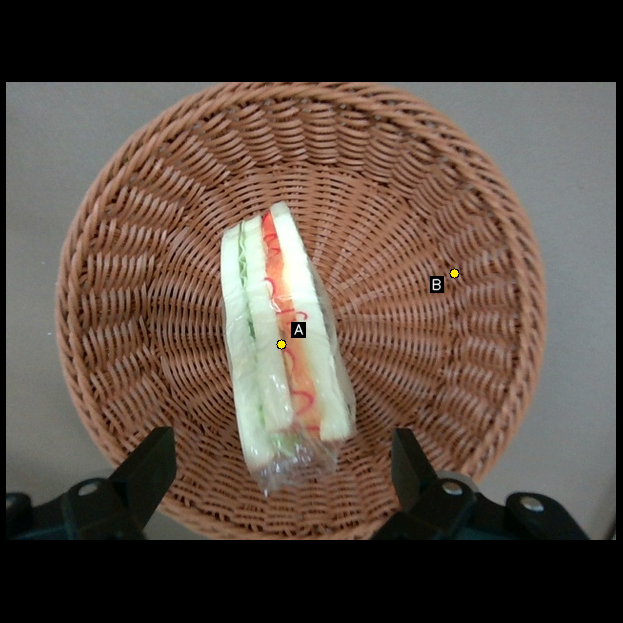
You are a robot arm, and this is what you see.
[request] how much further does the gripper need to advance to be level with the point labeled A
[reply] Approx. 13mm.
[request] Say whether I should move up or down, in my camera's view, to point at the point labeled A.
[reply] Up.
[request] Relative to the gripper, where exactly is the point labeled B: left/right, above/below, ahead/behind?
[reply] Right by 108mm; up by 66mm; forward by 99mm.
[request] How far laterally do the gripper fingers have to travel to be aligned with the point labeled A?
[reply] Left by 2mm.
